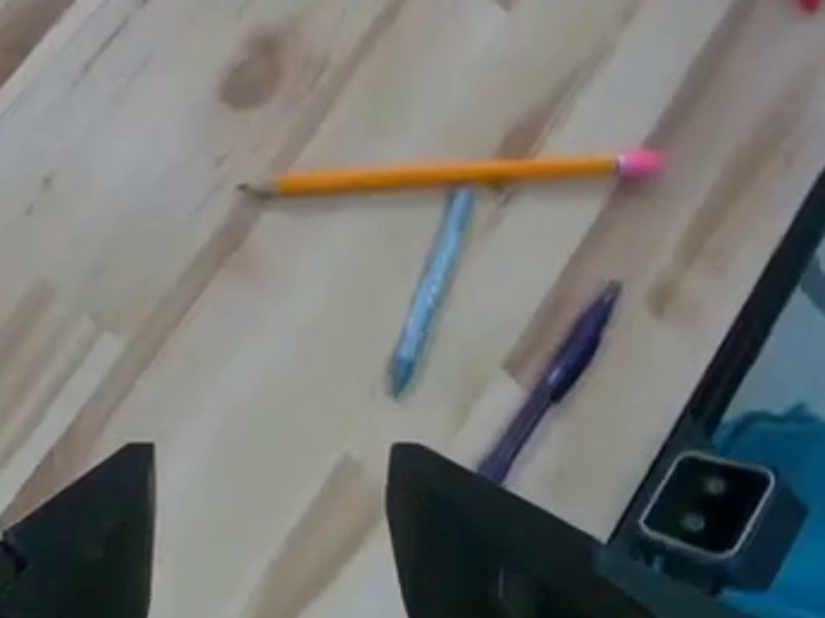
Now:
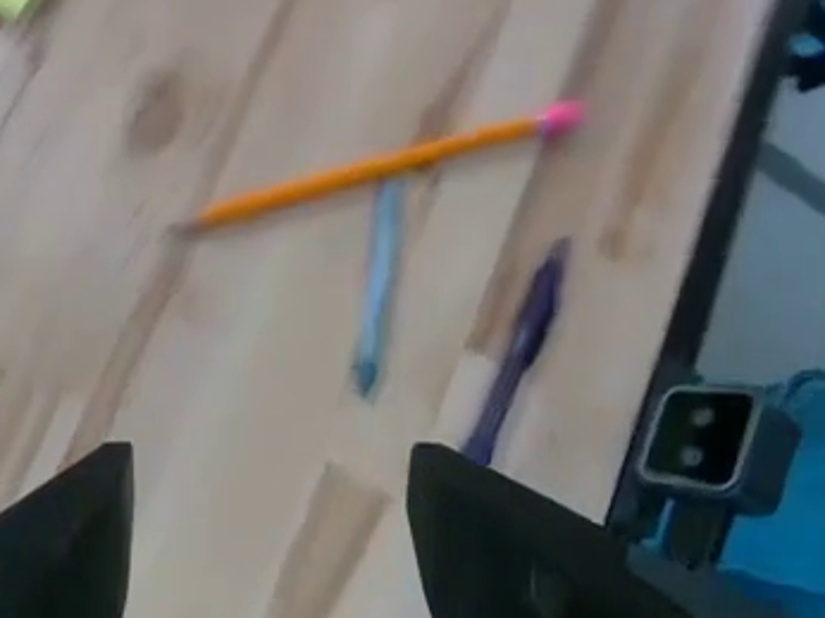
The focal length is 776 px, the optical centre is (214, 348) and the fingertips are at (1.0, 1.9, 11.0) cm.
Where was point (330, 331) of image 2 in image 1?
[374, 326]
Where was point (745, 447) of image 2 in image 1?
[751, 522]
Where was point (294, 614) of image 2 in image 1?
[281, 594]
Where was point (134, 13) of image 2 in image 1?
out of view
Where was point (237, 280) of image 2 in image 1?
[296, 253]
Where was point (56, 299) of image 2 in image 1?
[120, 231]
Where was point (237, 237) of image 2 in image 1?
[306, 211]
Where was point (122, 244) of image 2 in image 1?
[195, 192]
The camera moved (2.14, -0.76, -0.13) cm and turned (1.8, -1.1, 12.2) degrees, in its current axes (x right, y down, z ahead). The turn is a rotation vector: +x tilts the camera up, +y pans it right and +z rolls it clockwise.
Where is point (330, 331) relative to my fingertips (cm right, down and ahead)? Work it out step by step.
Match in image 1: (374, 326)
Lens distortion: small
With the camera's turn undone = (374, 326) rotated by (-1.8, 1.1, -12.2) degrees = (384, 315)
Shift in x = 384 − 330 = 54 px
Pixels from centre = 384 − 214 = 170 px
Depth = (focal length × move right − pixels from centre × move ahead) / shift = (776 × 2.14 − 170 × (-0.13)) / 54 = (1660.64 − (-22.1)) / 54 = 1682.74 / 54 = 31.2 cm
Right of the camera = (x − centre x) × depth / focal length = (330 − 214) × 31.2 / 776 = 4.7 cm
Down from the camera = (y − centre y) × depth / focal length = (331 − 348) × 31.2 / 776 = -0.7 cm
Offset = (right, down, depth) − fingertips = (4.7, -0.7, 31.2) − (1.0, 1.9, 11.0) = (3.7, -2.6, 20.2) cm
Would the fingertips close on that exact spot? no
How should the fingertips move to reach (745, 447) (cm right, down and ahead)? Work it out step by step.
Match in image 1: (751, 522)
Lens distortion: small
With the camera's turn undone = (751, 522) rotated by (-1.8, 1.1, -12.2) degrees = (804, 429)
Shift in x = 804 − 745 = 59 px
Pixels from centre = 804 − 214 = 590 px
Depth = (focal length × move right − pixels from centre × move ahead) / shift = (776 × 2.14 − 590 × (-0.13)) / 59 = (1660.64 − (-76.7)) / 59 = 1737.34 / 59 = 29.4 cm
Right of the camera ≈ 20.3 cm
Down from the camera ≈ 3.8 cm
Offset = (right, down, depth) − fingertips = (20.3, 3.8, 29.4) − (1.0, 1.9, 11.0) = (19.3, 1.9, 18.4) cm
Would the fingertips close on that exact spot? no
